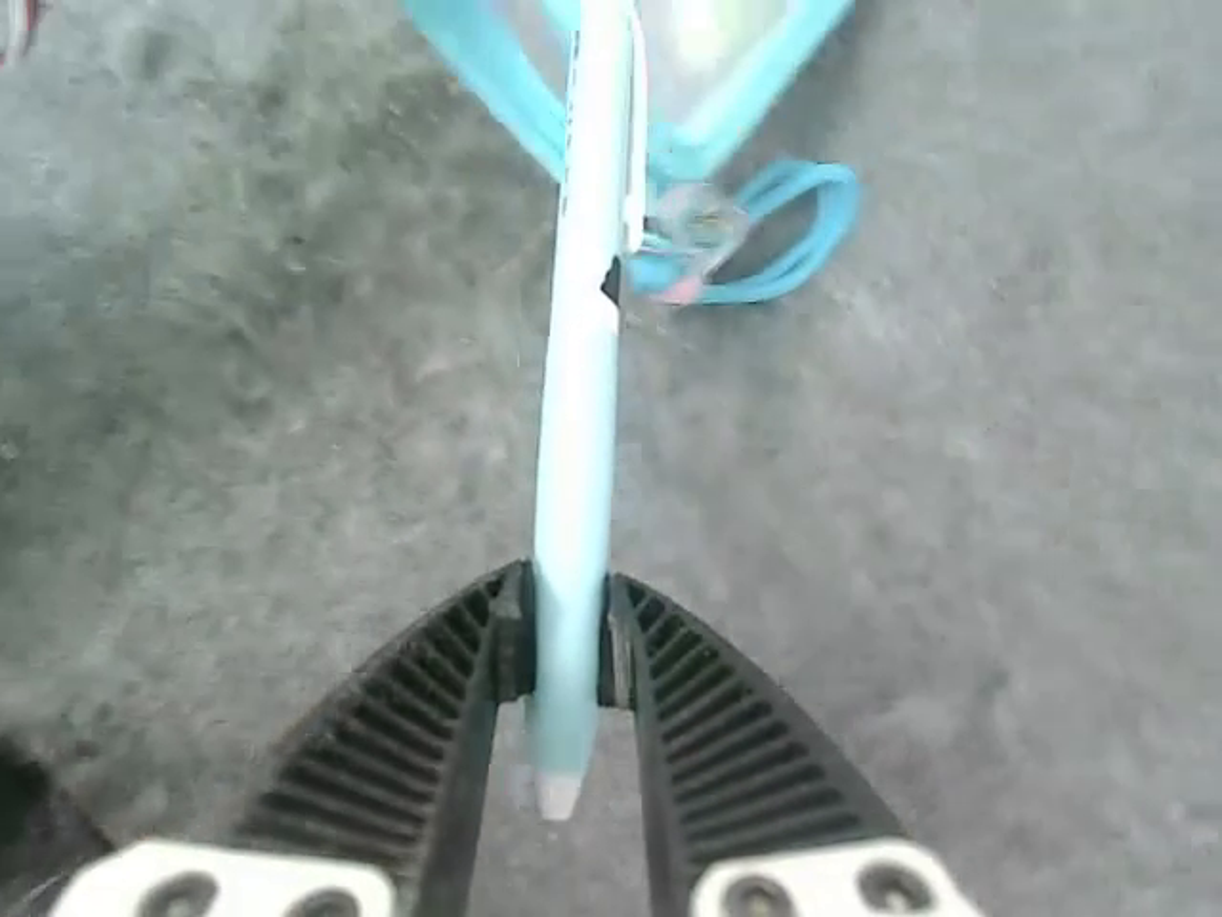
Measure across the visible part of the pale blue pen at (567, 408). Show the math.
Physical size ≈ 1.1 cm
Edges: (542, 406), (615, 412)
Size in pixels = √((615 - 542)² + (412 - 406)²) = 73 px
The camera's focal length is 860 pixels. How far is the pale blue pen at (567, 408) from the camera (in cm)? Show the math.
Distance = focal length × physical size / size in pixels = 860 × 1.1 / 73 = 13.0 cm
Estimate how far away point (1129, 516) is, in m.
0.334
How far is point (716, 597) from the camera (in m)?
0.297
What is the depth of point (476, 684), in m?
0.106
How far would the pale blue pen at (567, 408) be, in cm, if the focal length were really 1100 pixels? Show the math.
Distance = focal length × physical size / size in pixels = 1100 × 1.1 / 73 = 16.6 cm
